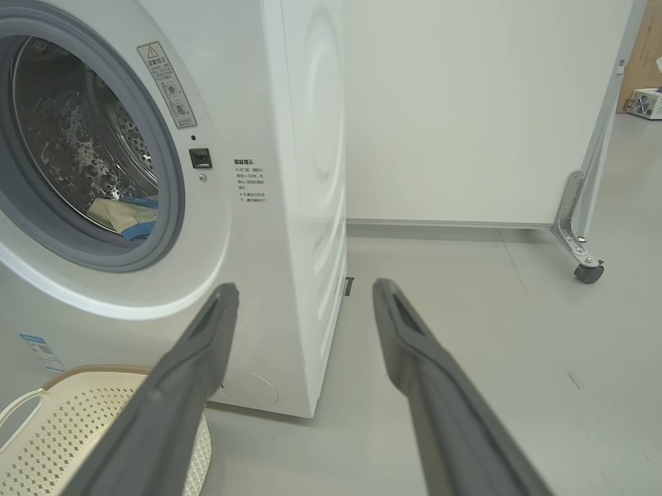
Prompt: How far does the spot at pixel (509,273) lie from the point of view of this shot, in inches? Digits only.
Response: 36.2

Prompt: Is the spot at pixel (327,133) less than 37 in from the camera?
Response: Yes

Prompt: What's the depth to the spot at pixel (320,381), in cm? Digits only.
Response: 60.5

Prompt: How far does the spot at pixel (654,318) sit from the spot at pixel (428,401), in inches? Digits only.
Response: 38.8

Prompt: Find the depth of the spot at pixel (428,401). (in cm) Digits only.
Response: 7.3

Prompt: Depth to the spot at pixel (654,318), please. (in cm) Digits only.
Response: 76.5

